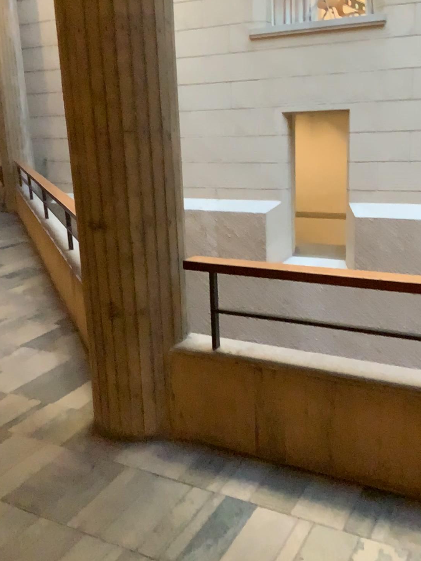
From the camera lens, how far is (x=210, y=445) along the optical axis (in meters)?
3.06

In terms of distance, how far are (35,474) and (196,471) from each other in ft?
2.45

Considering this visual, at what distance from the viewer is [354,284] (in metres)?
2.58

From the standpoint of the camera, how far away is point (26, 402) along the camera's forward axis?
356 cm

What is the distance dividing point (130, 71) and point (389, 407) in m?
1.81

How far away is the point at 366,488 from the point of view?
8.84 ft

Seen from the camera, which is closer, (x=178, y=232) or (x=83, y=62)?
(x=83, y=62)

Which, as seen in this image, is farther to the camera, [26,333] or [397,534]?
[26,333]

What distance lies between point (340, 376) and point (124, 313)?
41.4 inches

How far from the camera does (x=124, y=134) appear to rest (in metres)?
2.71

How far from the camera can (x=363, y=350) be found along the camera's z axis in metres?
2.69

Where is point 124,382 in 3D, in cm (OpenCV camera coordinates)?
(-43, 50, 306)

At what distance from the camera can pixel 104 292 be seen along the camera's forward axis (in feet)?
9.79

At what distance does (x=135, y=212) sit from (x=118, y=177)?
0.18 m

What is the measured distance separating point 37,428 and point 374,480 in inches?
67.9

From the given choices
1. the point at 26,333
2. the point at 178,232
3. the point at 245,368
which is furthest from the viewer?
the point at 26,333

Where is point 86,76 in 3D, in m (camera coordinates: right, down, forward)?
(-0.55, -0.90, 2.67)

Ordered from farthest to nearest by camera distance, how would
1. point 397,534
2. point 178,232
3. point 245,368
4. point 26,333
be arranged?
point 26,333 → point 178,232 → point 245,368 → point 397,534

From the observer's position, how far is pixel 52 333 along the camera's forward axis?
456cm

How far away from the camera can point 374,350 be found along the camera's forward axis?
2655 mm

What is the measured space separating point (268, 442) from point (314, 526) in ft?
1.66

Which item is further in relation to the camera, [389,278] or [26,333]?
[26,333]

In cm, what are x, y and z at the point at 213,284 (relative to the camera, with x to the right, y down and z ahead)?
(1, 2, 299)
